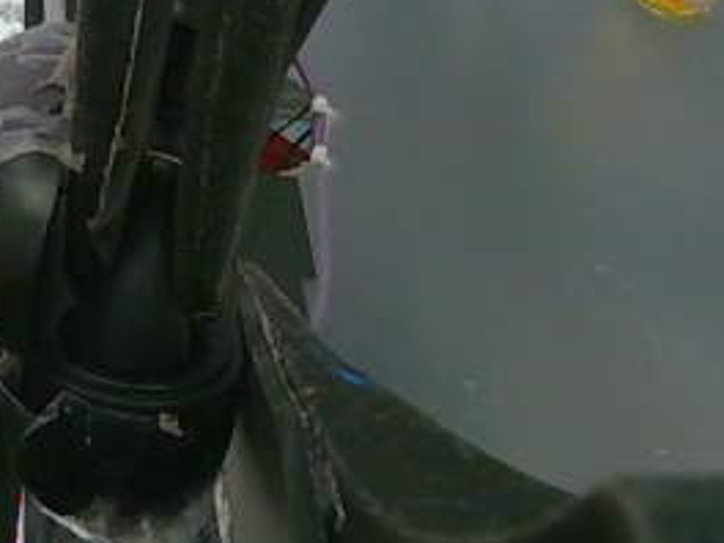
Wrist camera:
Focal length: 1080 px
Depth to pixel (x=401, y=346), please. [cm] 51.5cm.
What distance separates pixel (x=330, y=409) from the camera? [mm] The depth is 95mm.
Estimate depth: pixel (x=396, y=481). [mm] Somewhere near 79mm.
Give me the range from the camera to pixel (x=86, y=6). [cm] The camera is 9.3cm from pixel (x=86, y=6).
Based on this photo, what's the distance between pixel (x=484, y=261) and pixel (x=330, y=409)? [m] Best guess: 0.479m.
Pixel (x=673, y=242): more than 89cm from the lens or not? nope
